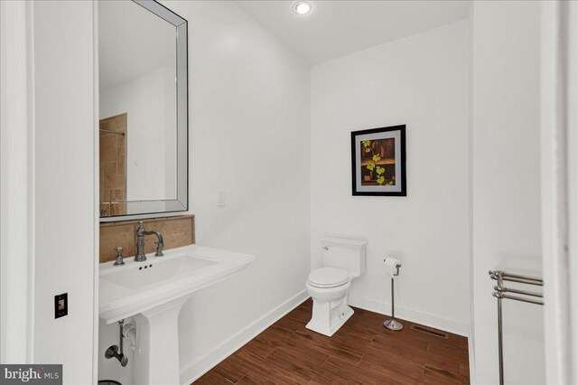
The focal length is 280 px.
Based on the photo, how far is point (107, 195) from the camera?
1402 millimetres

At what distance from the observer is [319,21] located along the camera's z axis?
2.31m

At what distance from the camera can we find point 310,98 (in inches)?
123

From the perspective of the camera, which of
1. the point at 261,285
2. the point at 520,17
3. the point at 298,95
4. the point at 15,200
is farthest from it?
the point at 298,95

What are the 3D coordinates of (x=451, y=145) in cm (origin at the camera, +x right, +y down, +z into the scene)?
(137, -39, 237)

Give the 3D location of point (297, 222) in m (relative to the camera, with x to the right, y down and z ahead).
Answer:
(0.09, 0.31, 2.90)

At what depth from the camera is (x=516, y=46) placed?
1.39m

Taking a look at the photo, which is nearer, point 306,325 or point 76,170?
point 76,170

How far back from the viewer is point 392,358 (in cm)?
201

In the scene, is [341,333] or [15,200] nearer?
[15,200]

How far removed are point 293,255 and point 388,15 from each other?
227cm

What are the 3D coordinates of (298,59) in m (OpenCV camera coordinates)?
(0.10, -1.39, 2.91)

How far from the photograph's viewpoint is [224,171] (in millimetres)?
2031

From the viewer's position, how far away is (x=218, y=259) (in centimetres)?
148

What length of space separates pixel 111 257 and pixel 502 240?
1993mm

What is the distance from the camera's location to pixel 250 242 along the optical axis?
2.27 m

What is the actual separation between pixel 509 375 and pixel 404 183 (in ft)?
5.02

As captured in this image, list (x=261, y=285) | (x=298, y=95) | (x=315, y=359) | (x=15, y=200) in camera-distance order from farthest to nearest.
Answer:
(x=298, y=95) → (x=261, y=285) → (x=315, y=359) → (x=15, y=200)

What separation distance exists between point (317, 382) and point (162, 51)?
2.23 metres

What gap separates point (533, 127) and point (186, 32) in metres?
1.97

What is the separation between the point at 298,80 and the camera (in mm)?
2924

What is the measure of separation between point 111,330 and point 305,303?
192 cm

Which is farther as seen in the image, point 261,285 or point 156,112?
point 261,285
